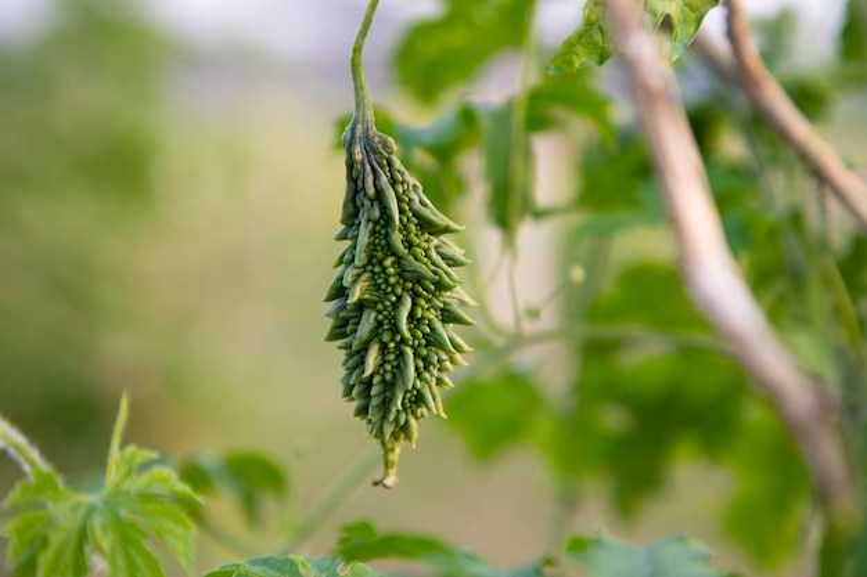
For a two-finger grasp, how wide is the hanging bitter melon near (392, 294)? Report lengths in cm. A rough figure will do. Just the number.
4
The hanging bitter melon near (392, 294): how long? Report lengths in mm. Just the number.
106
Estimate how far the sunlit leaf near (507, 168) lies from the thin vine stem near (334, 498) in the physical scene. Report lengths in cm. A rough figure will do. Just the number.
15
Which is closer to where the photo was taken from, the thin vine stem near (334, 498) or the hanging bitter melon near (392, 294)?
hanging bitter melon
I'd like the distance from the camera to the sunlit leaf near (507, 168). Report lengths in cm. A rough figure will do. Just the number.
59
